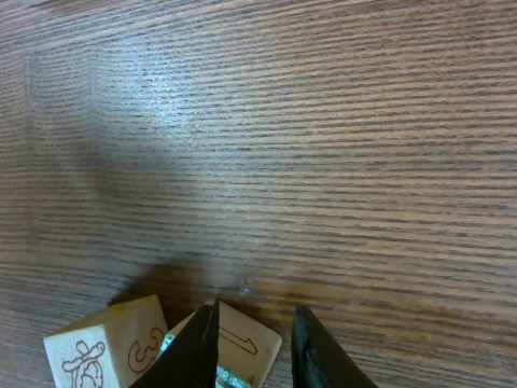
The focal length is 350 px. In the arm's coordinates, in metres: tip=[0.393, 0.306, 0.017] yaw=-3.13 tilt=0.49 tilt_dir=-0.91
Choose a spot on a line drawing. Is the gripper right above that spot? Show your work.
Line drawing: at (86, 364)
Where the gripper would land: (279, 291)
Offset right in the image ≈ -0.057 m
Offset up in the image ≈ -0.022 m
Image right, in the arm's axes = (cos(yaw), sin(yaw)) = (cos(-3.13), sin(-3.13)) = (-1.000, -0.012)
Image up, in the arm's axes = (-sin(yaw), cos(yaw)) = (0.012, -1.000)
Move = offset right · image right + offset up · image up = -0.057 · (-1.000, -0.012) + (-0.022) · (0.012, -1.000) = (0.057, 0.023) m
New position = tip + move = (0.393, 0.306) + (0.057, 0.023) = (0.450, 0.329) m
Distance to move = √(0.057² + 0.023²) = 0.061 m
Lined up (within 0.02 m)? 0.061 ≥ 0.02, so no
